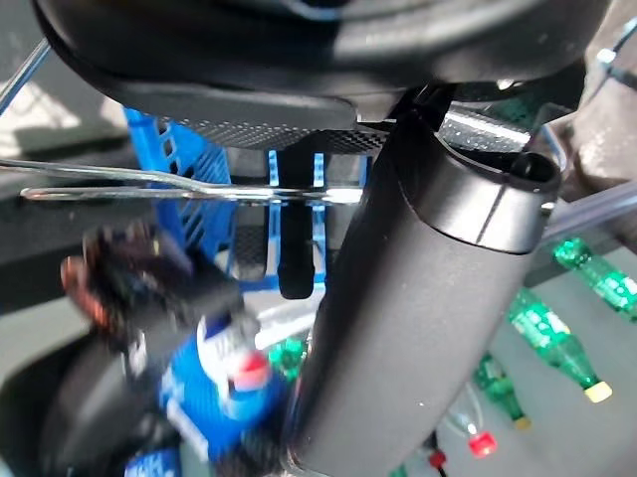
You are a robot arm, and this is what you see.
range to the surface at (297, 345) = 46.7 cm.
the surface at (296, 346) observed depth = 46.5 cm.
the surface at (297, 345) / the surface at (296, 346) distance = 0.2 cm.
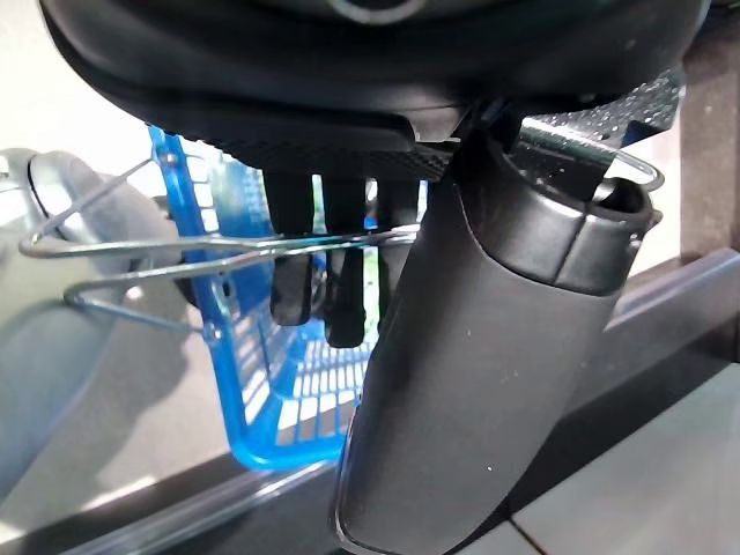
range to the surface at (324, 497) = 54.8 cm.
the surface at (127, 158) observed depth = 52.0 cm.
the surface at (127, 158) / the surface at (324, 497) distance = 55.3 cm.
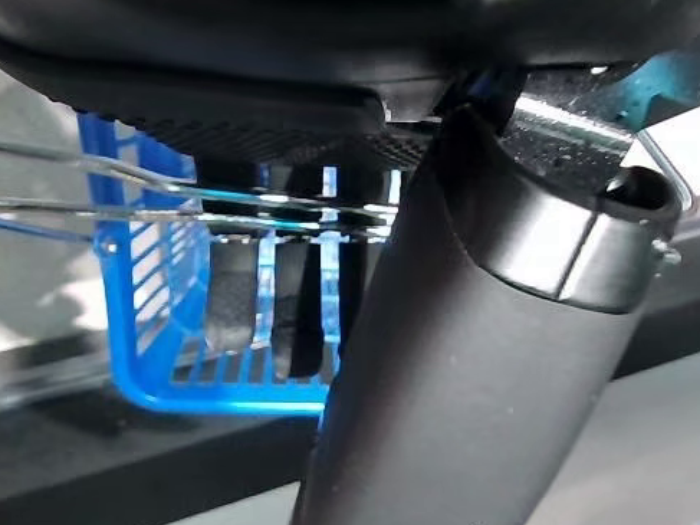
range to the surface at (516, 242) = 5.8 cm.
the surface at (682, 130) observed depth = 85.1 cm.
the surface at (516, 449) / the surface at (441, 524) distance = 1.9 cm.
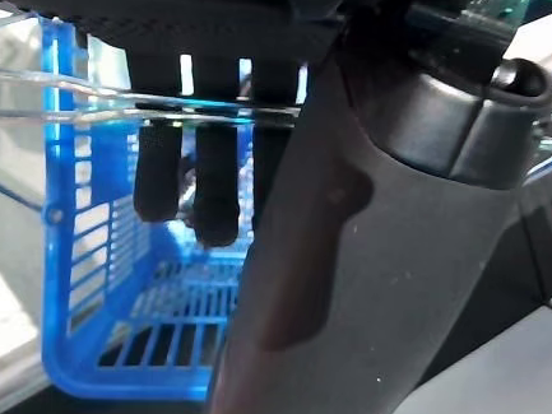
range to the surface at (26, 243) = 55.5 cm.
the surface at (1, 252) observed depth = 55.0 cm.
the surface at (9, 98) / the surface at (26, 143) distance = 6.1 cm.
